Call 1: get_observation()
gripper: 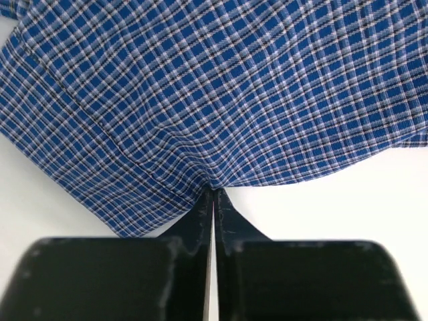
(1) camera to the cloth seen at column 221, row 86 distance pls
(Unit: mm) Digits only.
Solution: 119
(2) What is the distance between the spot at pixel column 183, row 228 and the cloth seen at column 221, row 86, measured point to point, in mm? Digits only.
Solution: 66
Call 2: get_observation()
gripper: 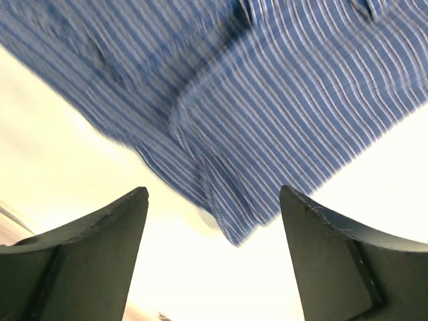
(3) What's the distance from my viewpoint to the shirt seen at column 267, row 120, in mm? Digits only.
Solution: 180
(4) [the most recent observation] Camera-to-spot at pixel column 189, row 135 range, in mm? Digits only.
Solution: 182
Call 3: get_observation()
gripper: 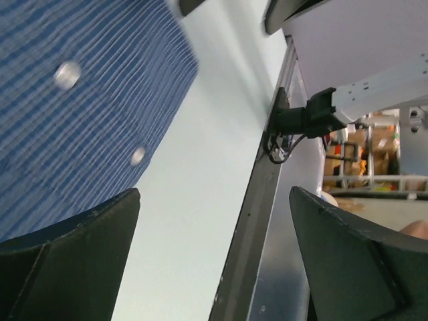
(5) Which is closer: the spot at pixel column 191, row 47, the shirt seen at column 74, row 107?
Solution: shirt seen at column 74, row 107
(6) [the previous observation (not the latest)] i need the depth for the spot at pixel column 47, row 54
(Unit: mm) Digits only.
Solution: 152
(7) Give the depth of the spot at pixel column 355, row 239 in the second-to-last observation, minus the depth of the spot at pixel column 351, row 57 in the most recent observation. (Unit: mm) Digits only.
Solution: -689
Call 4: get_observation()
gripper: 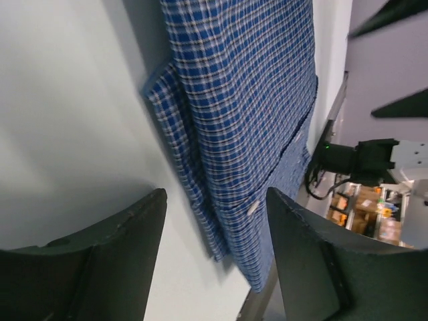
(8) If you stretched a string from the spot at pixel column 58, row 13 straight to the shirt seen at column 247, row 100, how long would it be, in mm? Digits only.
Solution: 93
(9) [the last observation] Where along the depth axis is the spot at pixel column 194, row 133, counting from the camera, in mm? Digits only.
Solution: 148
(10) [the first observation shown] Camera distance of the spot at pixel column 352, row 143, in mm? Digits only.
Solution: 130
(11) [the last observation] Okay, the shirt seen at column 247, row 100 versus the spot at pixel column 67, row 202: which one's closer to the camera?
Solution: spot at pixel column 67, row 202
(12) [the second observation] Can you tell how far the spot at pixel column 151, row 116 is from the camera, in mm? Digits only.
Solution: 176
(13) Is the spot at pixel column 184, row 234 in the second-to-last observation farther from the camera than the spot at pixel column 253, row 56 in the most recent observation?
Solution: yes
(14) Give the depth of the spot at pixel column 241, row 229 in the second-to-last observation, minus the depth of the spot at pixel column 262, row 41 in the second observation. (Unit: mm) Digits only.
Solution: 299
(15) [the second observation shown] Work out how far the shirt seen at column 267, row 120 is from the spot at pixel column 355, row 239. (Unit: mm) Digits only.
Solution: 119
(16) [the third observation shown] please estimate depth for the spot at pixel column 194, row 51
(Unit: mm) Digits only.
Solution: 352
